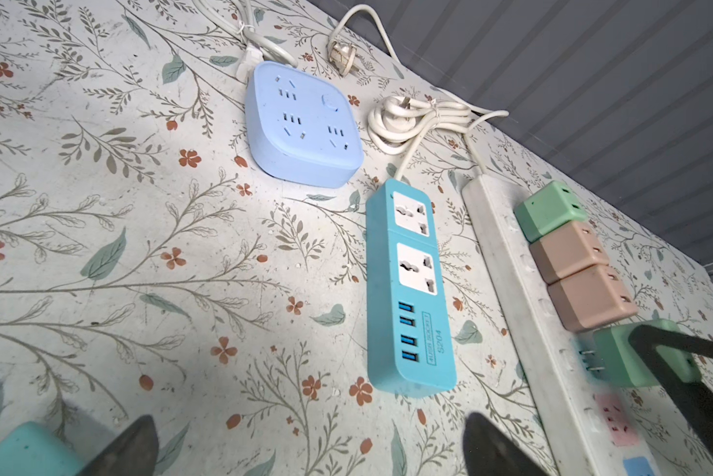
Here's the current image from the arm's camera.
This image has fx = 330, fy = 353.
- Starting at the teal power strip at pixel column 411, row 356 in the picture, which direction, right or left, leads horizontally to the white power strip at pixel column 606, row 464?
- right
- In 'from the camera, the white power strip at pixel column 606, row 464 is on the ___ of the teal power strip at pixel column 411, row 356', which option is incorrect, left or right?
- left
